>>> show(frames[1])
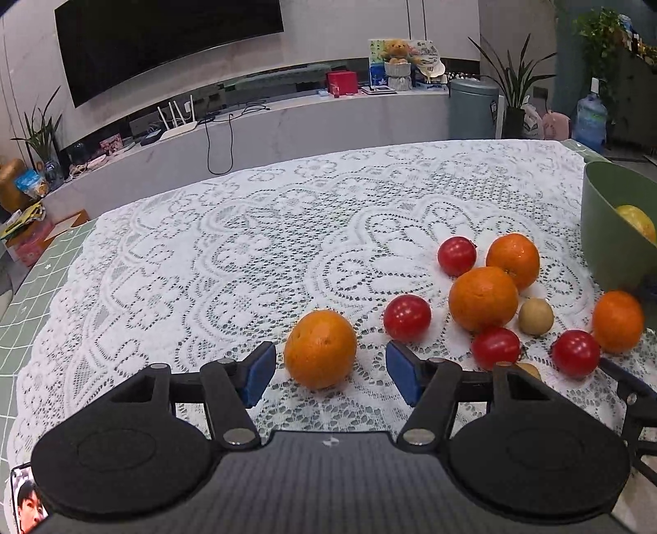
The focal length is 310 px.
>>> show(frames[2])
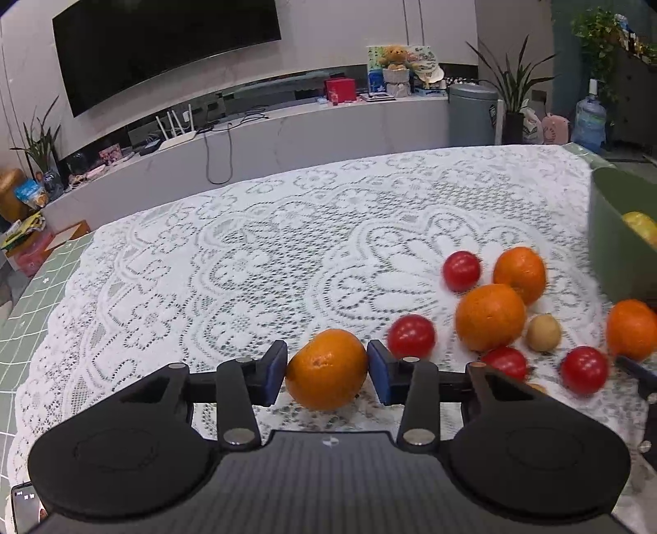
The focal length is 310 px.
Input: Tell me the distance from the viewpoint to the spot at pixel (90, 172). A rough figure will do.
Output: The depth is 1.3m.
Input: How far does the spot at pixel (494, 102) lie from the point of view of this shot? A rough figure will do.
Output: Roughly 1.1m.
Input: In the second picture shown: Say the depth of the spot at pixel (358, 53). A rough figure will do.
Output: Depth: 1.3m.
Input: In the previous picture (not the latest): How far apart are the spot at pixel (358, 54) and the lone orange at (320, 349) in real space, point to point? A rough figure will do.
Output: Close to 1.7m.
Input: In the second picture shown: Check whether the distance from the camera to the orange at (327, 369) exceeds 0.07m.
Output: Yes
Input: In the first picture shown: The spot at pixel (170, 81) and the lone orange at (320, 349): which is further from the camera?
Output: The spot at pixel (170, 81) is further.
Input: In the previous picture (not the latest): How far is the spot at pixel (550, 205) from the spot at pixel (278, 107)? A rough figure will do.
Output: It's about 1.3m.
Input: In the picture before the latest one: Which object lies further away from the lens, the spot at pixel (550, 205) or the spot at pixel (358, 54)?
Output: The spot at pixel (358, 54) sits farther back.
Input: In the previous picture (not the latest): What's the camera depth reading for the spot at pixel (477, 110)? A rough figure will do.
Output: The camera is 1.2m from the spot at pixel (477, 110).
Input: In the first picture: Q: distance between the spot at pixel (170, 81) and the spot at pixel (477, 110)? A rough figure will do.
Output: It comes to 1.6m.
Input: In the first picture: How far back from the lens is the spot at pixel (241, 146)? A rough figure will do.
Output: Around 1.3m.
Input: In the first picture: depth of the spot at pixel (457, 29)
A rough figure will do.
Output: Estimated at 1.3m.
